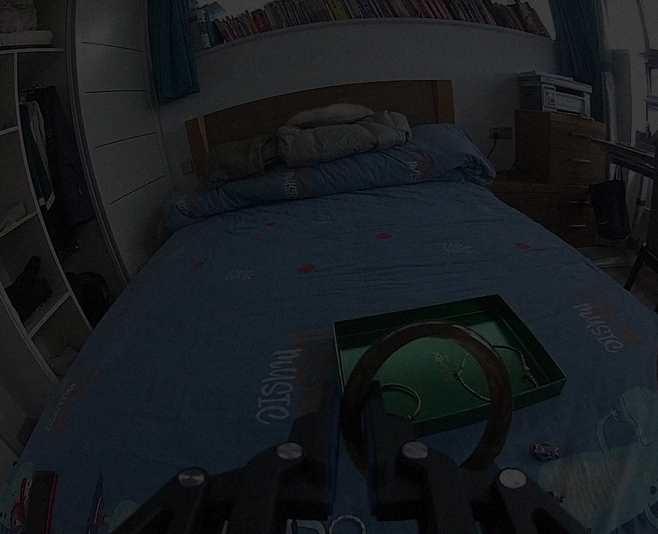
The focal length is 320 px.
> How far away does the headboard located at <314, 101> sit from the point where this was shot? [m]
1.63 m
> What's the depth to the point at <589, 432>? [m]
0.26 m
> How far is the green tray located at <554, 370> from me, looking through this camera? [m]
0.34 m
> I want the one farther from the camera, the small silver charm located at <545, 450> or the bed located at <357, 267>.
the bed
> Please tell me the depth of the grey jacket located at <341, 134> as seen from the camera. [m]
1.32 m
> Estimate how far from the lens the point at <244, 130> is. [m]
1.71 m
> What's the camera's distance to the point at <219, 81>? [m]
1.61 m
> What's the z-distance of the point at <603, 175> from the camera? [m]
1.39 m
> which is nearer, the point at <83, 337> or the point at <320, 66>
the point at <83, 337>
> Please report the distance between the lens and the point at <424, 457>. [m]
0.07 m
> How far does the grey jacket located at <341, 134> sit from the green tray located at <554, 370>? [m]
1.24 m
